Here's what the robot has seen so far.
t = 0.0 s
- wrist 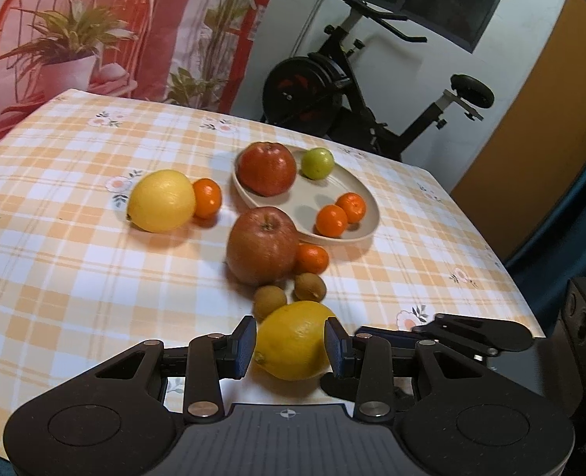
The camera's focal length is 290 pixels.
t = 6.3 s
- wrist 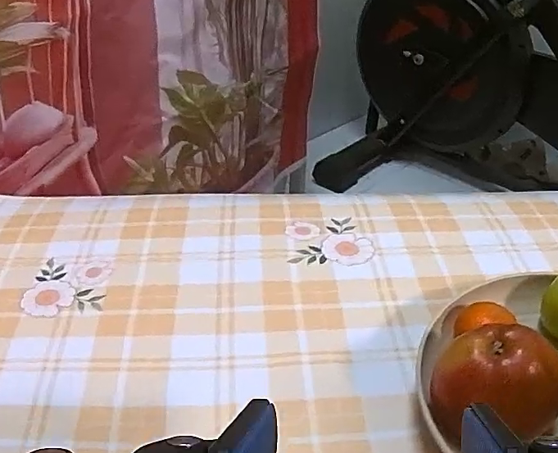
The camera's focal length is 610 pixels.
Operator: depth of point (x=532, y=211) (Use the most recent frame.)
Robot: Approximately 0.482 m.
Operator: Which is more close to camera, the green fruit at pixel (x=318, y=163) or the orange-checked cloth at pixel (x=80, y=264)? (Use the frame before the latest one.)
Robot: Should be the orange-checked cloth.
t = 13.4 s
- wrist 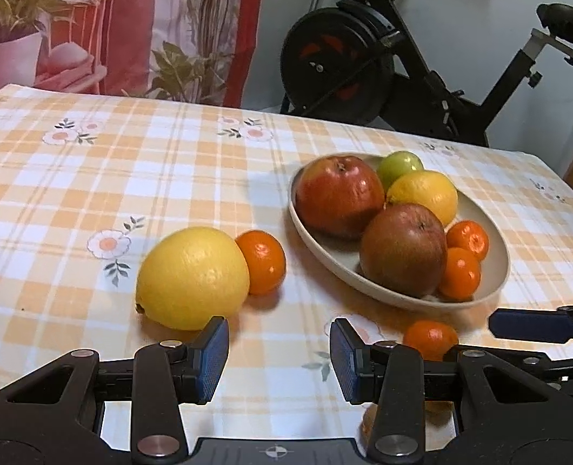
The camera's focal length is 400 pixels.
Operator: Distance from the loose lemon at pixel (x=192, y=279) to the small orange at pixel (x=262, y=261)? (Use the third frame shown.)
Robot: Estimated: 0.055 m.
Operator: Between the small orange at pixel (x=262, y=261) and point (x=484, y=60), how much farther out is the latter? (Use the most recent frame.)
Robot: Looks like 1.021 m.
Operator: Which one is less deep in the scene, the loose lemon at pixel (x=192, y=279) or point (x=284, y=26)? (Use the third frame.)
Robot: The loose lemon at pixel (x=192, y=279), I think.
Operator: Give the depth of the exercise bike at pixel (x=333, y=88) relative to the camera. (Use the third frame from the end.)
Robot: The exercise bike at pixel (x=333, y=88) sits about 1.240 m away.
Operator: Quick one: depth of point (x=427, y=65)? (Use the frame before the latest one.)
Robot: It's about 1.394 m away.
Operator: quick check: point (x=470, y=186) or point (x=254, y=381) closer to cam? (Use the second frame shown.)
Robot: That would be point (x=254, y=381).
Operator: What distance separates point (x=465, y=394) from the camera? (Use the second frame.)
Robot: The camera is 0.265 m from point (x=465, y=394).
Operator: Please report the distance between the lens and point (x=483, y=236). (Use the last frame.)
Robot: The depth is 0.304 m.
